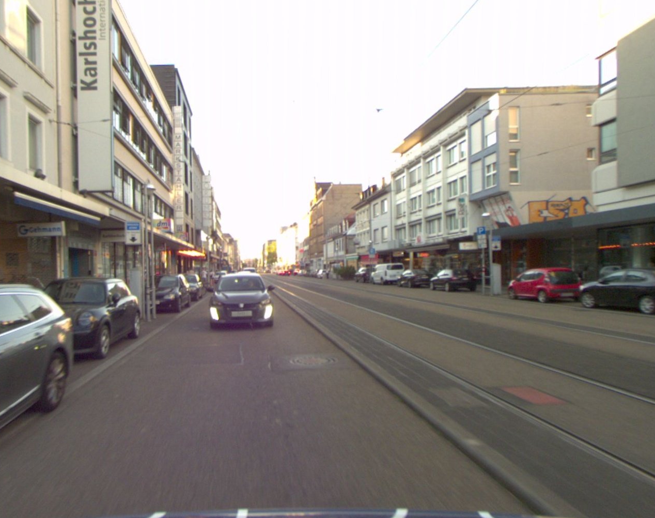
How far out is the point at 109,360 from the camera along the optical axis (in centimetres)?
812

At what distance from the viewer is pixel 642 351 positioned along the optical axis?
30.8ft

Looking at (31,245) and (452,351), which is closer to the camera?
(452,351)

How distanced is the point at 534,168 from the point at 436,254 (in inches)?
467

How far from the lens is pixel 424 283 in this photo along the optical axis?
36.8m

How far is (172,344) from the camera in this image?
1032cm

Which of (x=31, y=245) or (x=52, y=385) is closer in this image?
(x=52, y=385)

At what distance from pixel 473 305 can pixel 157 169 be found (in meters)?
23.4

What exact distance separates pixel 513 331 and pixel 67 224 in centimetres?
1323

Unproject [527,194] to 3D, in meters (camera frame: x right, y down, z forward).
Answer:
(12.32, -4.07, 33.47)

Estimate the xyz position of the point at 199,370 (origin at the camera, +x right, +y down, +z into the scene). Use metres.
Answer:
(-2.20, 1.89, 7.60)

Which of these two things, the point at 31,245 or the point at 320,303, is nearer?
the point at 31,245

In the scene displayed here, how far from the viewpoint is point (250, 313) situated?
12487mm

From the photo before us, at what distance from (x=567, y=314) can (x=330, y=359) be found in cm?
1216

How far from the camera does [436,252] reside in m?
43.5

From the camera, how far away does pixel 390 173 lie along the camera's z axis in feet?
191

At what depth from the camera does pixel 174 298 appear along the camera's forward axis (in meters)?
16.7

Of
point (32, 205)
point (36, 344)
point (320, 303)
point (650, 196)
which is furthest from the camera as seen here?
point (650, 196)

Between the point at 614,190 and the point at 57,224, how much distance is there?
77.9ft

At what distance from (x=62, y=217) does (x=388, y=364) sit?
9.30 metres

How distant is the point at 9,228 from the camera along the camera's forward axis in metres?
12.5

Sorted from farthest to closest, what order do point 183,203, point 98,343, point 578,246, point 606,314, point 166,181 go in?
point 183,203, point 166,181, point 578,246, point 606,314, point 98,343

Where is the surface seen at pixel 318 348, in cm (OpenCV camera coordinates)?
(-28, 184, 974)
